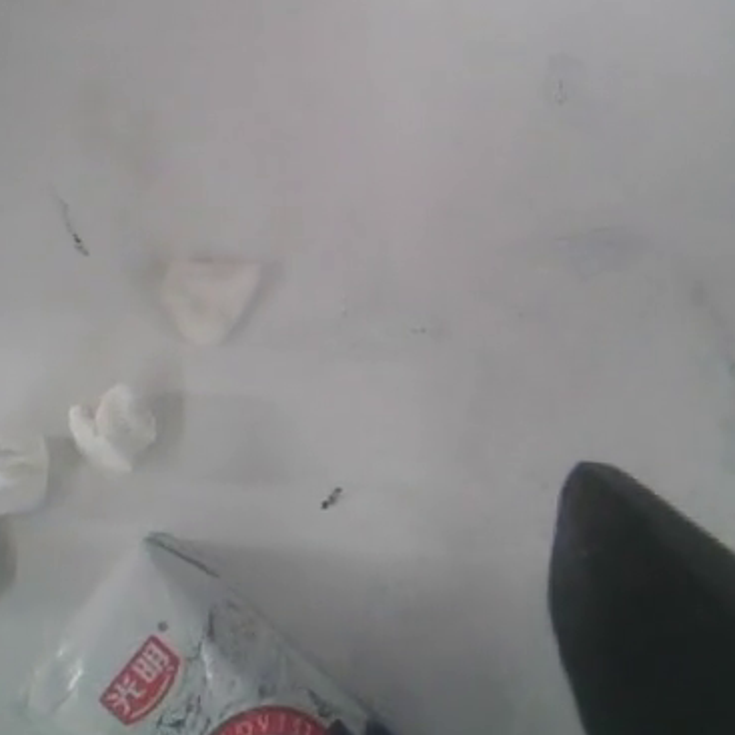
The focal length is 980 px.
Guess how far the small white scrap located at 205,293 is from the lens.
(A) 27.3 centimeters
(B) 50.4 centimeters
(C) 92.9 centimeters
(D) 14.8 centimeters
(A) 27.3 centimeters
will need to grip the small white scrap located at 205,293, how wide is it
2.4 centimeters
